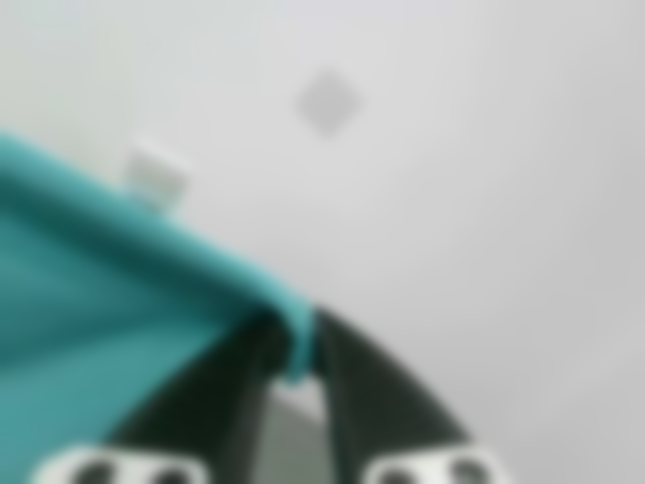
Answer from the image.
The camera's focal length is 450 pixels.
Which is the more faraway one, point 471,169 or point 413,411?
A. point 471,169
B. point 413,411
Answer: A.
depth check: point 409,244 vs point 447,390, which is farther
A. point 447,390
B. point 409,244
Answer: A.
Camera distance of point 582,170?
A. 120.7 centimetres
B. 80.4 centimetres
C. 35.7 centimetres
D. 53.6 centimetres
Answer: D.
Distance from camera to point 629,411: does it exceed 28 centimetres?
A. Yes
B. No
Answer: A.
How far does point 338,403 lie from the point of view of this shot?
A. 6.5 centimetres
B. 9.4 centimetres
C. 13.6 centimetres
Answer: B.
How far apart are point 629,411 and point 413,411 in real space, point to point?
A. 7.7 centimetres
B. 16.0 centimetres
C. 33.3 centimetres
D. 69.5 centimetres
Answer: D.
